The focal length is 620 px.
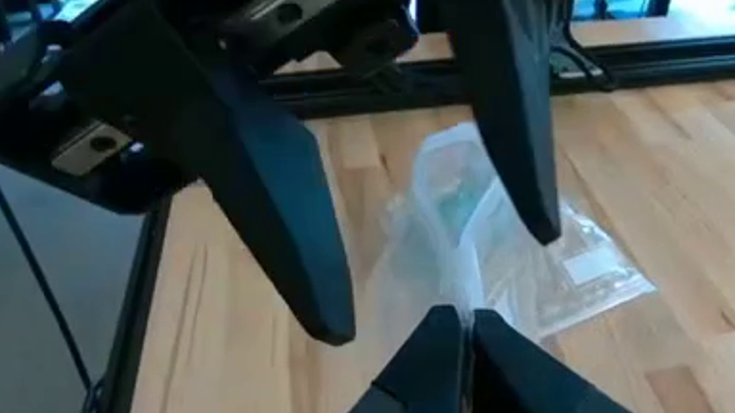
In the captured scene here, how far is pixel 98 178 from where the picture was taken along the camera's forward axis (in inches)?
6.81

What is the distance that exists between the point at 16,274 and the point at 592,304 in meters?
1.59

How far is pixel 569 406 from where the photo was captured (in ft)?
0.22

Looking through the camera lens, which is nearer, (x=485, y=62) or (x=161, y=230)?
(x=485, y=62)

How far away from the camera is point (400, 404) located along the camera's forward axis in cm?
7.0

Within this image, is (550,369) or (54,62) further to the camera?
(54,62)

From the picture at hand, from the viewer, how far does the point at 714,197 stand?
510 millimetres

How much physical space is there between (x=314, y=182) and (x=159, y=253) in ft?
1.27

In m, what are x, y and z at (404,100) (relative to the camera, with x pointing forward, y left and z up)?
(0.652, -0.040, 0.110)

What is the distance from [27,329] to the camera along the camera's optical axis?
146.2 centimetres

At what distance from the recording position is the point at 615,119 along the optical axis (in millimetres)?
617

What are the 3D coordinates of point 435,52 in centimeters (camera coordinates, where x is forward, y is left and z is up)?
(73.5, -8.2, 18.1)

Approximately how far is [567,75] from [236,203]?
612 millimetres

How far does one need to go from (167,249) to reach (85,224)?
139.3cm

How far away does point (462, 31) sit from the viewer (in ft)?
0.34

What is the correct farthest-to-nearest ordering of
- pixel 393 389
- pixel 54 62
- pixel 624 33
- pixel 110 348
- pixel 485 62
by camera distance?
1. pixel 624 33
2. pixel 110 348
3. pixel 54 62
4. pixel 485 62
5. pixel 393 389

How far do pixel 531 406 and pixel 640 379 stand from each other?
0.35 m

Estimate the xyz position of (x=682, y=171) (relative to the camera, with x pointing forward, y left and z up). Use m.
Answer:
(0.543, -0.285, 0.032)

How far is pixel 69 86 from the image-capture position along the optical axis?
0.13 meters

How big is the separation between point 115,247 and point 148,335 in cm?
132.9

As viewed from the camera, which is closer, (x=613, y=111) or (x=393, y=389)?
(x=393, y=389)

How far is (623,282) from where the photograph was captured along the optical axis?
0.44 meters

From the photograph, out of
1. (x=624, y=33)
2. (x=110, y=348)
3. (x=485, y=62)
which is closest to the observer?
(x=485, y=62)
